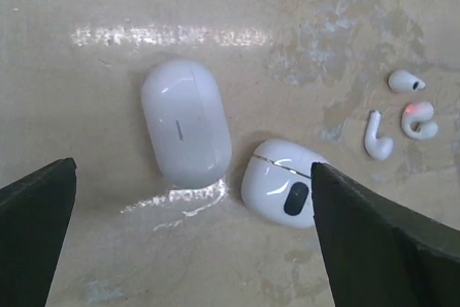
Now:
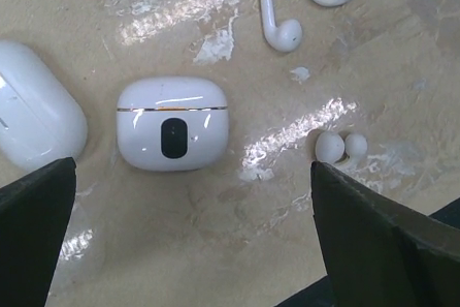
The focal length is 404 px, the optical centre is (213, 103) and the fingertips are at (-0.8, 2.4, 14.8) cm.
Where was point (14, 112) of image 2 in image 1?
[194, 130]
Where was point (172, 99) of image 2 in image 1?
[303, 166]
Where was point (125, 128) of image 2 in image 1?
[259, 174]
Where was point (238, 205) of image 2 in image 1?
[296, 267]
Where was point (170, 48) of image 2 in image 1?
[299, 121]
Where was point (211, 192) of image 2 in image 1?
[282, 249]
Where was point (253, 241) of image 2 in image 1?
[295, 301]
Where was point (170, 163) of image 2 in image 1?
[278, 216]
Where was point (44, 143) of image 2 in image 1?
[203, 164]
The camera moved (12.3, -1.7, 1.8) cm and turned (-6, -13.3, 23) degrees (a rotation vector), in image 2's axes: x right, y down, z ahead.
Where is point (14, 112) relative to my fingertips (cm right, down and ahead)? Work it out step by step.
In image 1: (194, 130)
Lens distortion: small
With the camera's turn undone = (194, 130) rotated by (6, 13.3, -23) degrees = (290, 75)
Disparity in x = 290 - 14 = 276 px
Pixels from centre = 290 - 213 = 77 px
Depth = (focal length * move right - pixels from centre * move ahead) / disparity = (404 * 12.3 - 77 * 1.8) / 276 = (4969.2 - 138.6) / 276 = 4830.6 / 276 = 17.5 cm
Right of the camera = (x - centre x) * depth / focal length = (14 - 213) * 17.5 / 404 = -8.6 cm
Down from the camera = (y - centre y) * depth / focal length = (112 - 103) * 17.5 / 404 = 0.4 cm
Offset = (right, down, depth) - fingertips = (-8.6, 0.4, 17.5) - (-0.8, 2.4, 14.8) = (-7.8, -2.0, 2.7) cm
Between the fingers? no
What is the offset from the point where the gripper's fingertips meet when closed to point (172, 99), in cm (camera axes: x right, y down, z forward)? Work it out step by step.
In image 1: (303, 166)
Lens distortion: small
With the camera's turn undone = (303, 166) rotated by (6, 13.3, -23) degrees = (416, 65)
Disparity in x = 416 - 172 = 244 px
Pixels from centre = 416 - 213 = 203 px
Depth = (focal length * move right - pixels from centre * move ahead) / disparity = (404 * 12.3 - 203 * 1.8) / 244 = (4969.2 - 365.4) / 244 = 4603.8 / 244 = 18.9 cm
Right of the camera = (x - centre x) * depth / focal length = (172 - 213) * 18.9 / 404 = -1.9 cm
Down from the camera = (y - centre y) * depth / focal length = (99 - 103) * 18.9 / 404 = -0.2 cm
Offset = (right, down, depth) - fingertips = (-1.9, -0.2, 18.9) - (-0.8, 2.4, 14.8) = (-1.1, -2.6, 4.1) cm
Between the fingers? no
